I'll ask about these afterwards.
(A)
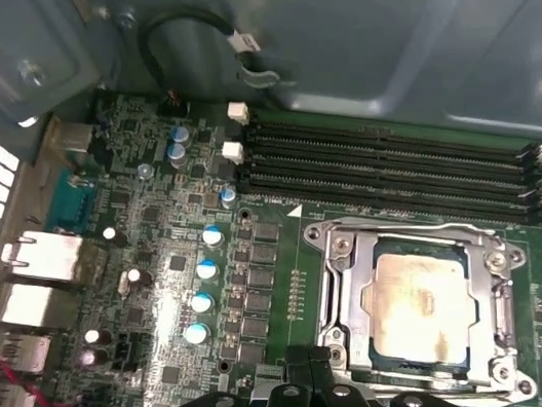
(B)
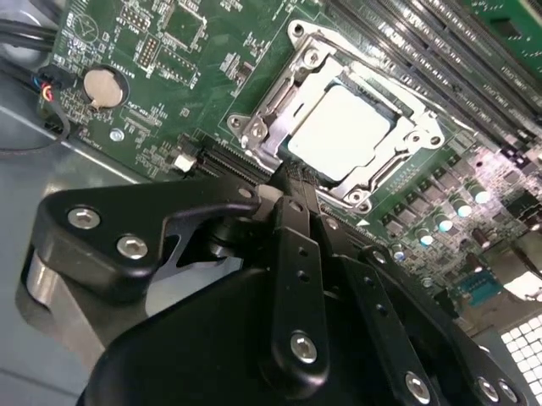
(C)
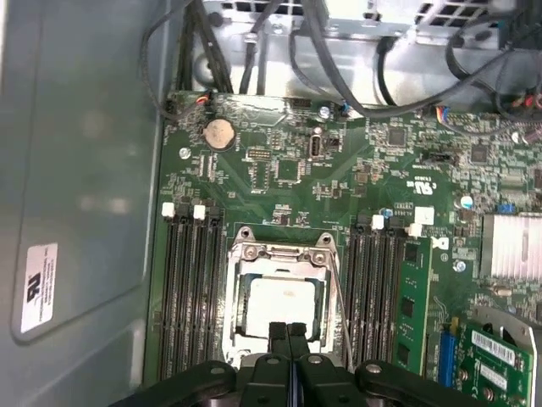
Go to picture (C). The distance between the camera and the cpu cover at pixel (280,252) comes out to 22.5 centimetres.
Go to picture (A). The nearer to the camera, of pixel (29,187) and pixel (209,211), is pixel (29,187).
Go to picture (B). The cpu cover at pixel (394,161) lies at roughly 18.6 centimetres from the camera.
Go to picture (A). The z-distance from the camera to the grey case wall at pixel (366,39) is 16.1 centimetres.
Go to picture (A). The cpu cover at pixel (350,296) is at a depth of 17.2 centimetres.
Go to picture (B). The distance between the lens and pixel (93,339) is 6.2 centimetres.
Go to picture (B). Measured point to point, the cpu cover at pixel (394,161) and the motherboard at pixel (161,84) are 13.1 centimetres apart.
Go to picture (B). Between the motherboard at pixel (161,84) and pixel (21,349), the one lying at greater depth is the motherboard at pixel (161,84).
